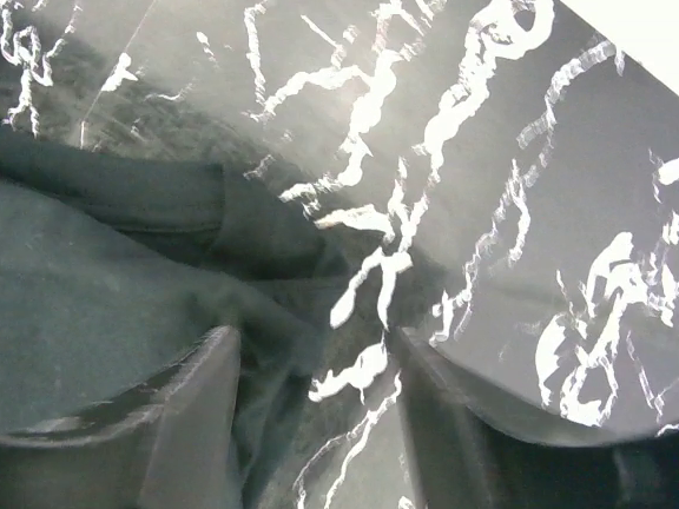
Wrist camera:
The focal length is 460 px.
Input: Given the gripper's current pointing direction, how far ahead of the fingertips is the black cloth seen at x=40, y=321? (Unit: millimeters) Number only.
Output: 18
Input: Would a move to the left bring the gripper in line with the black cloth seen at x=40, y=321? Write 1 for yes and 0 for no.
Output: 1
